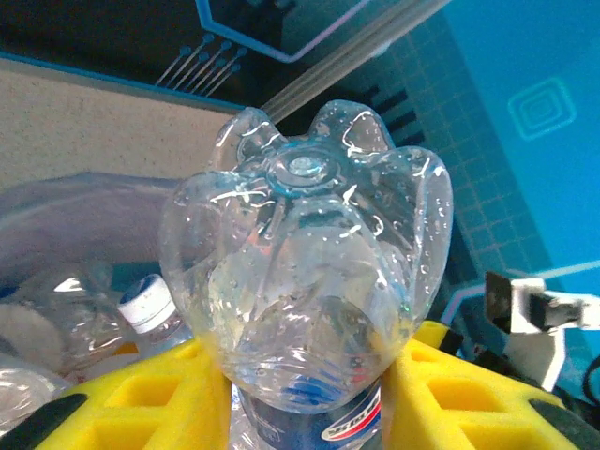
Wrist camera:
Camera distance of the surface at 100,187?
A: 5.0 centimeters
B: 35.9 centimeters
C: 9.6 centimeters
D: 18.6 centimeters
D

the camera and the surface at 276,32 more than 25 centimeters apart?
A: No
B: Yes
B

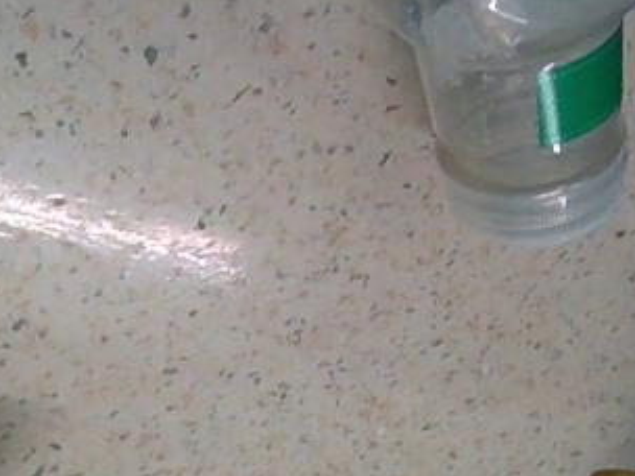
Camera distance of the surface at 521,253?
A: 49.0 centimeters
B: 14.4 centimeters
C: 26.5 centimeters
C

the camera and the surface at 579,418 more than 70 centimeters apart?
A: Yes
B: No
B

